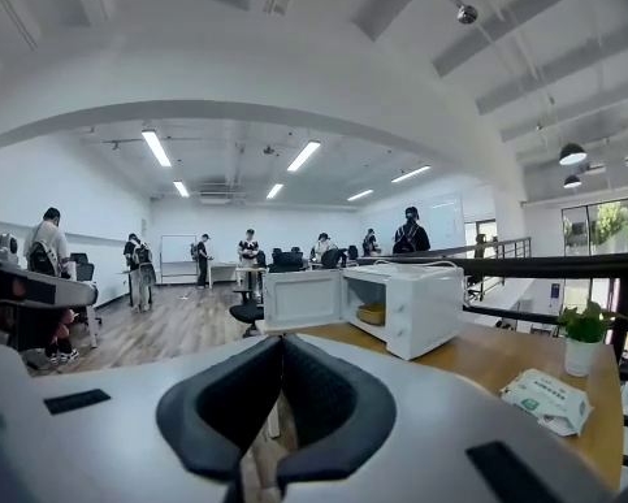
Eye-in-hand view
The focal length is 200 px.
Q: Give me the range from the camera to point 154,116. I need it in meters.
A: 0.98
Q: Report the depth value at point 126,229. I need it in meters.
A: 3.67
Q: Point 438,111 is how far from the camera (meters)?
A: 2.18
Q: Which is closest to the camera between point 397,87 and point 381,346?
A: point 381,346
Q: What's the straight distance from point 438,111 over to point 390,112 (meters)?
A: 1.18
